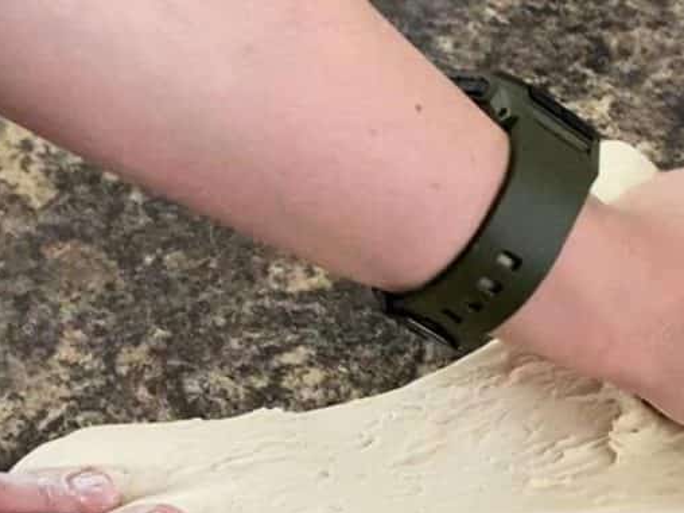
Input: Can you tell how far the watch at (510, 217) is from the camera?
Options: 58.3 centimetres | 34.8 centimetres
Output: 58.3 centimetres
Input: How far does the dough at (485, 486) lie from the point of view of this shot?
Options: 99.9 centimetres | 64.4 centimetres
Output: 64.4 centimetres
